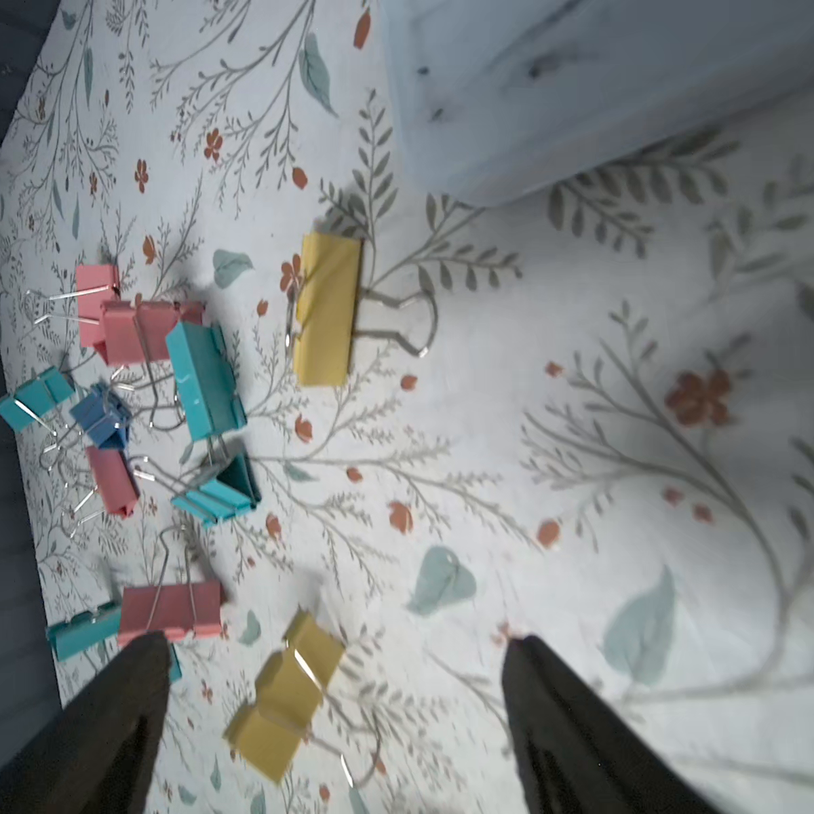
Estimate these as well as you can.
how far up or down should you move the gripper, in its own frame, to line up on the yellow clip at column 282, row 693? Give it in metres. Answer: The TCP, moving up or down in the end effector's frame to center on the yellow clip at column 282, row 693, needs to go 0.086 metres down.
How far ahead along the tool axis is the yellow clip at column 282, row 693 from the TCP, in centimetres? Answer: Moving straight along its axis, the tool tip reaches the level of the yellow clip at column 282, row 693 after 4.7 centimetres.
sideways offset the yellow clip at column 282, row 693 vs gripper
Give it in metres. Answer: The off-center distance of the yellow clip at column 282, row 693 from the gripper centerline is 0.023 metres to the left.
